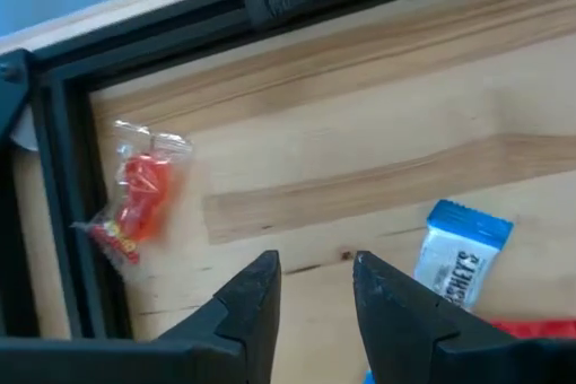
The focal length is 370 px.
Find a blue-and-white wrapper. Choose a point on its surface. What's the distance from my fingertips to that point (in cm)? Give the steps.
Where the fingertips would meet: pixel (320, 270), depth ≈ 11.0 cm
Blue-and-white wrapper: pixel (463, 259), depth ≈ 15.5 cm
Forward = object depth - fingertip depth = 15.5 - 11.0 = 4.5 cm
Right of the fingertips ≈ 6.5 cm
Down from the fingertips ≈ 0.3 cm
Straight-line distance = √(forward² + right² + down²) = √(4.5² + 6.5² + 0.3²) = 7.9 cm
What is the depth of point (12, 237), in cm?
19.3
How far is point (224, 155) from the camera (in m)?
0.184
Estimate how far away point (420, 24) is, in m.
0.169
